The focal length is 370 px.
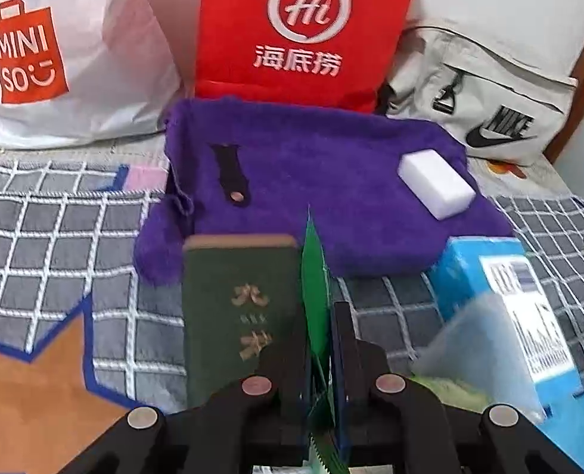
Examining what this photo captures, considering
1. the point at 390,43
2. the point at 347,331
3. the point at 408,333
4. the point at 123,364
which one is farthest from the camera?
the point at 390,43

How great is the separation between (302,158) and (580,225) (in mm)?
451

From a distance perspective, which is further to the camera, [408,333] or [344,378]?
[408,333]

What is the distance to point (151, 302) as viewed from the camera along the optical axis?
0.256 metres

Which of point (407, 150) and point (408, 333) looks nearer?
point (408, 333)

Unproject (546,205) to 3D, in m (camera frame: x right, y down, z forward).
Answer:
(0.387, -0.045, 0.460)

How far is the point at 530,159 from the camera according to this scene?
0.506m

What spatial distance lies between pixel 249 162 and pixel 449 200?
21.5cm

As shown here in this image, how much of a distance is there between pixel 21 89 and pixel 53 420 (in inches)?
11.09

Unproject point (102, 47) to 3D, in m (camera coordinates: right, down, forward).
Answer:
(-0.165, -0.158, 0.251)

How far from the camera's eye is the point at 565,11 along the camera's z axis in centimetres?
43.6

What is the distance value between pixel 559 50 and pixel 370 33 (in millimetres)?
481

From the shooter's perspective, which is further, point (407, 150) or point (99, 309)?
point (407, 150)

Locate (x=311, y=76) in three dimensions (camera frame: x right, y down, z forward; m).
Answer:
(0.020, -0.184, 0.391)

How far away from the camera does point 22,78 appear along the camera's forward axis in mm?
244

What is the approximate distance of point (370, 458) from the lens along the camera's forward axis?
0.064 metres

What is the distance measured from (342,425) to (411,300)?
25.7 cm

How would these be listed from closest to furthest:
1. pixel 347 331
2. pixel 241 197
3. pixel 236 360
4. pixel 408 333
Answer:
pixel 347 331 → pixel 236 360 → pixel 408 333 → pixel 241 197

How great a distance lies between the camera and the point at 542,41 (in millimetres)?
489

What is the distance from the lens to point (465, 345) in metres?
0.238

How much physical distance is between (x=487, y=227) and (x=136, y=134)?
395mm

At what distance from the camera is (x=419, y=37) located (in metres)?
0.396

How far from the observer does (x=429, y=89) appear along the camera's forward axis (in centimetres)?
43.3
